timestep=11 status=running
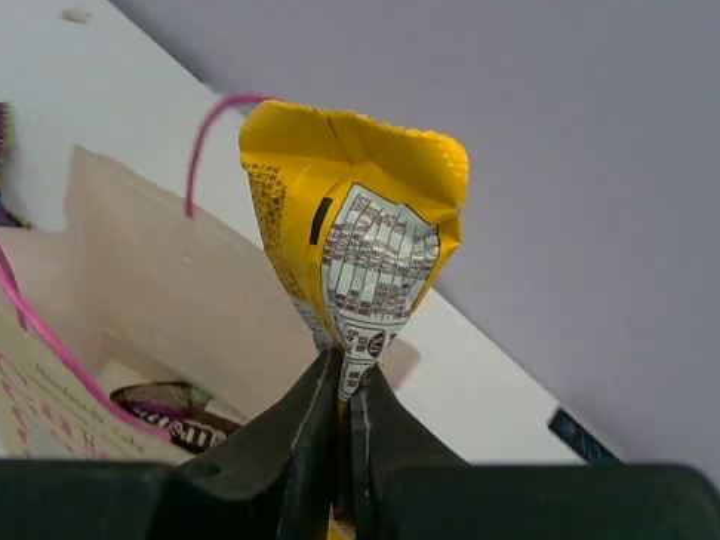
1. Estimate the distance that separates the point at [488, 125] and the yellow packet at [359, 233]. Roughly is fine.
About 417 mm.
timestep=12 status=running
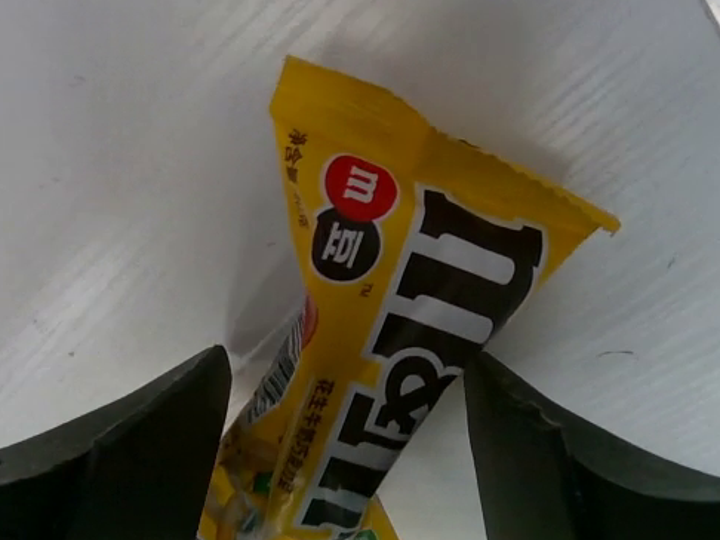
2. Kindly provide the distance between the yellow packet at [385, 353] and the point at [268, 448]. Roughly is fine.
About 44 mm.
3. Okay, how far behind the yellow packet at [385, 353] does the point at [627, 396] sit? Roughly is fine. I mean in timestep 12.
About 44 mm.
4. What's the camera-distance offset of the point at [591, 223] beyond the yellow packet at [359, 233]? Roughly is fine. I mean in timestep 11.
About 371 mm.
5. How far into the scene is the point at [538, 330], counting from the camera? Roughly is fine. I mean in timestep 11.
About 590 mm.
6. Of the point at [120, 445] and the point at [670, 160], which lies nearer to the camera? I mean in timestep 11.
The point at [120, 445].
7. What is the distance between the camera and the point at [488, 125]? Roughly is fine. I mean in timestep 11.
About 500 mm.
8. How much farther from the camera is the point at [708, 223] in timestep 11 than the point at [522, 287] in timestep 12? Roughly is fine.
317 mm.
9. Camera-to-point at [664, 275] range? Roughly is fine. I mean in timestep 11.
About 468 mm.
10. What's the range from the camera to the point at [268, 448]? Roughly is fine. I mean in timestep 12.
About 131 mm.
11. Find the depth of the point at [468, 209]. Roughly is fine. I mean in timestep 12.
About 102 mm.
